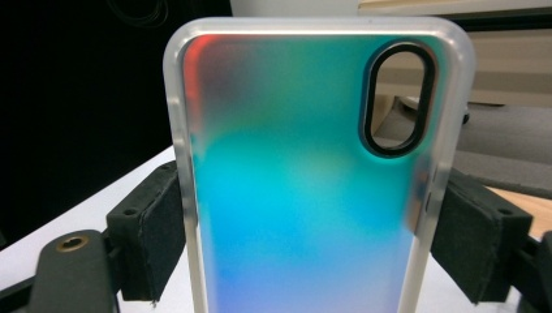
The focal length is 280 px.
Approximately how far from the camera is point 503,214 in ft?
0.21

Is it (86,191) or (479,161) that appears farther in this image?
(479,161)

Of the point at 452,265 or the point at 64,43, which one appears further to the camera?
the point at 64,43

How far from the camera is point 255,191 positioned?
0.08 m

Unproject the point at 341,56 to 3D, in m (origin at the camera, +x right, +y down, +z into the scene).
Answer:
(0.016, -0.024, 0.068)

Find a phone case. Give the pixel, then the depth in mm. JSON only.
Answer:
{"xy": [306, 196], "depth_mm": 83}

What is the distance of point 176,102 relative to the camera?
2.88 inches

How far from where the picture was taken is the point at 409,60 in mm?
1251

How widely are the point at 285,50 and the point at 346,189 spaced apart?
0.139 feet

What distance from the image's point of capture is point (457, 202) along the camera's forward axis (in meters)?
0.08

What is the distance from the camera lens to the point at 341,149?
0.255 feet

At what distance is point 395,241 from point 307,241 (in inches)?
1.06

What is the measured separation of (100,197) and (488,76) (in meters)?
1.37

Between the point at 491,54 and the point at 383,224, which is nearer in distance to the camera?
the point at 383,224

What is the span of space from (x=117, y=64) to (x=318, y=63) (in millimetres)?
1414

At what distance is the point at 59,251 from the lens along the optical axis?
6.1 cm

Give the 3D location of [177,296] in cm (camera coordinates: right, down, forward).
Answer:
(-10.6, 15.3, 30.8)

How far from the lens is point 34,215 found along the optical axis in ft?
3.42
